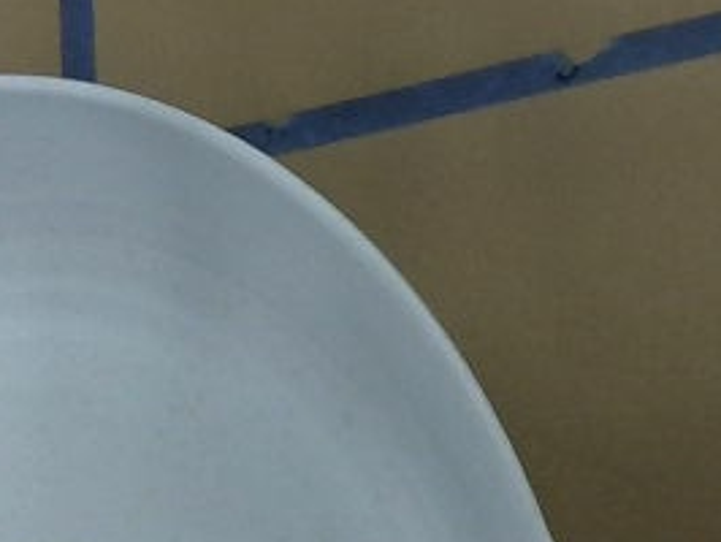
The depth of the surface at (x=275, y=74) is 316 mm.
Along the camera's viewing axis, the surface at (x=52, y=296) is 221 mm out.
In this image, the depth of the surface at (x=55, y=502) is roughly 216 mm.
